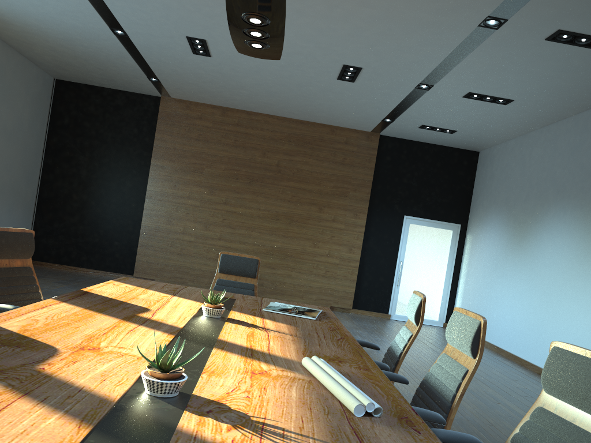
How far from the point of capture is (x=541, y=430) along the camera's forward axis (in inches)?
74.1

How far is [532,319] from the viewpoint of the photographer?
756cm

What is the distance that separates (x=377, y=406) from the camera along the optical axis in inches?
67.9

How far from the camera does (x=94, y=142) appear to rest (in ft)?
33.3

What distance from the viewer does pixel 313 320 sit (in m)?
3.60

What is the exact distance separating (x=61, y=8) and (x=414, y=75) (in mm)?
4550

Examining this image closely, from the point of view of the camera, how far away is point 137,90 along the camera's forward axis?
32.8ft

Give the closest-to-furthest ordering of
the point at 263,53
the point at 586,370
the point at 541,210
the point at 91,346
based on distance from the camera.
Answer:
1. the point at 586,370
2. the point at 91,346
3. the point at 263,53
4. the point at 541,210

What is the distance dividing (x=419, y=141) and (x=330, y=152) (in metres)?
1.88

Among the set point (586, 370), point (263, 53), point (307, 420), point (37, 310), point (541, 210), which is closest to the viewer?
point (307, 420)

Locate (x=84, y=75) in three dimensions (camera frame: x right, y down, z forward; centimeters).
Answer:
(-391, -314, 948)

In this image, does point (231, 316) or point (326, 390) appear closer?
point (326, 390)

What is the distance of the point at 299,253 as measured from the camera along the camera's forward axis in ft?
33.9

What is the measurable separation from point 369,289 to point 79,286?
550 centimetres

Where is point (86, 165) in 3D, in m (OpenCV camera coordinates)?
(-4.14, -1.57, 10.14)

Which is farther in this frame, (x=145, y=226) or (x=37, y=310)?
(x=145, y=226)

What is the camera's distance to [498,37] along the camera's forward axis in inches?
206

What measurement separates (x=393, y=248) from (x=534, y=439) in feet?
28.7

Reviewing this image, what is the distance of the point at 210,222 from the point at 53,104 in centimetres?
386

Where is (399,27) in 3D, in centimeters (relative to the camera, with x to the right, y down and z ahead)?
(110, -229, 538)

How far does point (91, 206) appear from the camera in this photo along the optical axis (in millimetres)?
10162

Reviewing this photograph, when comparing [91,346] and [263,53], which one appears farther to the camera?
[263,53]

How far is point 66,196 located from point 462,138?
25.6 ft
